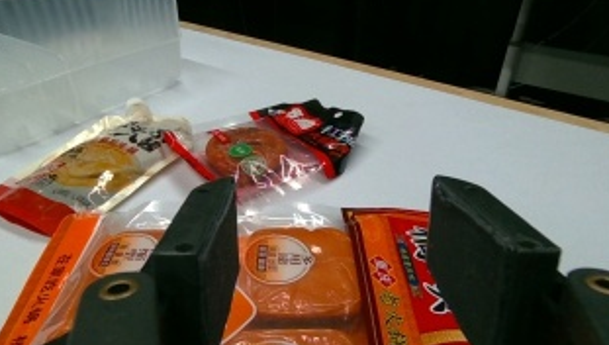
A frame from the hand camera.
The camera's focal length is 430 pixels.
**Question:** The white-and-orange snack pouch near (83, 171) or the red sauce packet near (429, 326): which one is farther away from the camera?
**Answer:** It would be the white-and-orange snack pouch.

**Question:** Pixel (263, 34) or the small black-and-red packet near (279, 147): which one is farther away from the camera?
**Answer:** It would be pixel (263, 34).

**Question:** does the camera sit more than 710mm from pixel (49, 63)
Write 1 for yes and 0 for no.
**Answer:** 0

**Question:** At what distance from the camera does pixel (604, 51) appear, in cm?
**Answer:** I'd estimate 170.3cm.

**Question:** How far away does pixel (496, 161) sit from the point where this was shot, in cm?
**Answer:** 34.9cm.

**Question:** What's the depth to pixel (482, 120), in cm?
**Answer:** Depth: 41.2cm.

